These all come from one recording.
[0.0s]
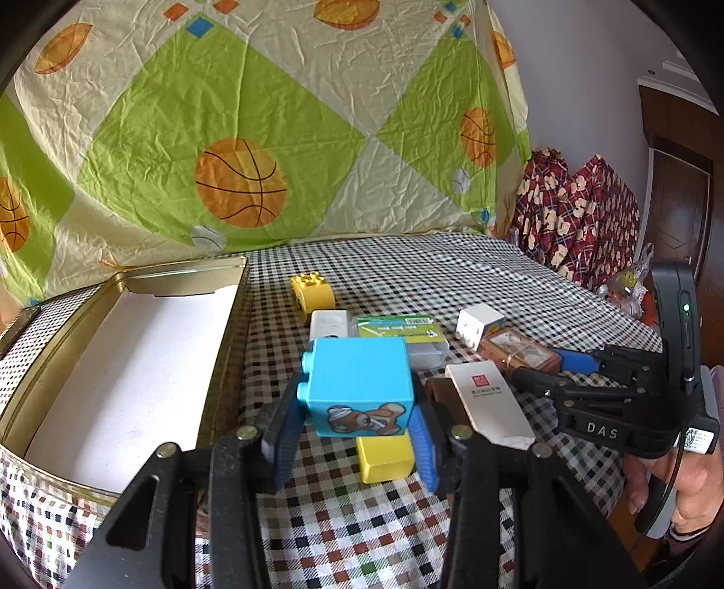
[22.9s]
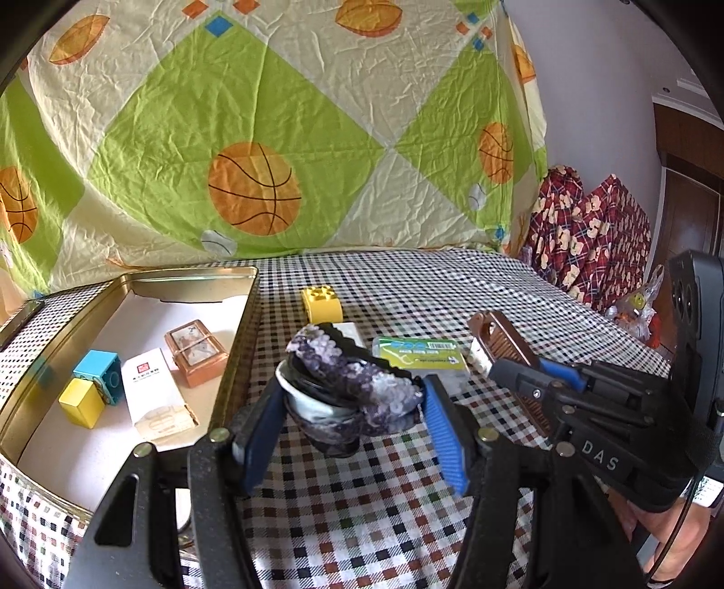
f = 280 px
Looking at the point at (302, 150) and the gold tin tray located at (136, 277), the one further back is the point at (302, 150).
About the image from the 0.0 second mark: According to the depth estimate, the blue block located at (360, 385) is 0.095 metres from the camera.
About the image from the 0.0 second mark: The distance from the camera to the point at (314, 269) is 0.412 metres.
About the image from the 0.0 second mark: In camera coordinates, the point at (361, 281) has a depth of 0.381 metres.
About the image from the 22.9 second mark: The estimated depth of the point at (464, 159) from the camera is 0.511 metres.
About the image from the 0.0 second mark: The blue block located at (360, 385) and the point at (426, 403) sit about 0.024 metres from each other.
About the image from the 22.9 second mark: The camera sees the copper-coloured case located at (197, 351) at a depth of 0.203 metres.
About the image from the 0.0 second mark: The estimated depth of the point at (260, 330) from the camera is 0.269 metres.
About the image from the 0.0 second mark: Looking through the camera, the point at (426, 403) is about 0.093 metres away.
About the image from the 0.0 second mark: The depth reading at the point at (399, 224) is 0.565 metres.
